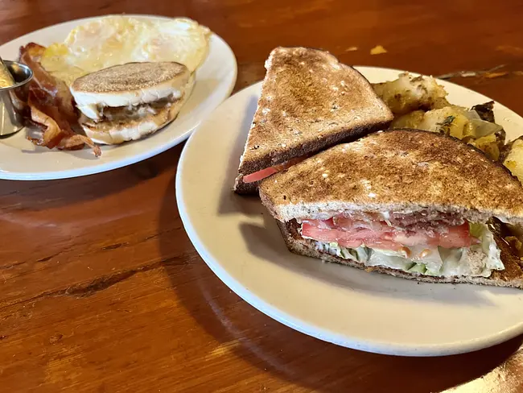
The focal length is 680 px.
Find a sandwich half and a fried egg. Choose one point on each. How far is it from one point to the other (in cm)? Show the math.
Sandwich half: pixel (305, 112), depth ≈ 40.4 cm
Fried egg: pixel (125, 46), depth ≈ 51.3 cm
Difference across the image ≈ 14.3 cm
Depth difference = 51.3 - 40.4 = 10.9 cm
Total distance = √(difference across the image² + depth difference²) = √(14.3² + 10.9²) = 18.0 cm
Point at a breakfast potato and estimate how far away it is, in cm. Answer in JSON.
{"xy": [411, 94], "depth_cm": 40.9}
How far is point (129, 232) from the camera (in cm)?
37.8
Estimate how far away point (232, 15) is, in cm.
59.5
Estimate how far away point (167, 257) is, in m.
0.364
